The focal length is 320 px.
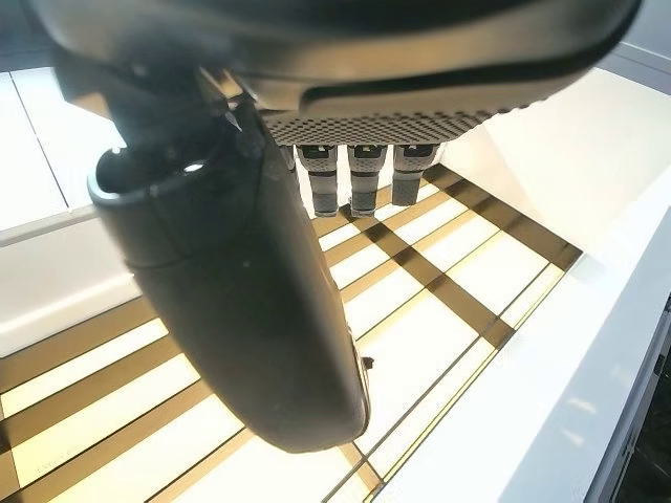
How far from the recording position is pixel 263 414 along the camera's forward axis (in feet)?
0.25

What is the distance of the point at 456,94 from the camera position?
6.3cm

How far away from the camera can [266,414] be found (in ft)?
0.25

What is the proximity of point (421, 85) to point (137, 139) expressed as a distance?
5.2 cm

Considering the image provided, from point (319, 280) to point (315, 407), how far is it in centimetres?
3.3

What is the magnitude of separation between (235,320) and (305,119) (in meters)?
0.05

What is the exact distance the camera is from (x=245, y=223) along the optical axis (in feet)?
0.19

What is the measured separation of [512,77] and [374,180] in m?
0.12

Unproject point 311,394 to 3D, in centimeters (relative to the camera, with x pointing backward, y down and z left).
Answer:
(-7.5, 3.1, 0.5)

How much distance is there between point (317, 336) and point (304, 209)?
28mm

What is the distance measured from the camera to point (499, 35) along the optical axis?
0.162 feet

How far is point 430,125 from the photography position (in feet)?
0.26

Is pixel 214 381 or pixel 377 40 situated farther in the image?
pixel 214 381

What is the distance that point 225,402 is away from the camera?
7.5 cm

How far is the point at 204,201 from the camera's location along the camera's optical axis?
55mm

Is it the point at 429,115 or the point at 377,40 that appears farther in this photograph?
the point at 429,115

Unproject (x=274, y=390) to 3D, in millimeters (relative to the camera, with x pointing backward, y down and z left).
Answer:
(-72, 29, 13)

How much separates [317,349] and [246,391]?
0.02 metres

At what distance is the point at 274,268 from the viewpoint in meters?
0.06

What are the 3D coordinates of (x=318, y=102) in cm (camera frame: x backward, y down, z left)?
(-6.4, -3.2, 0.3)
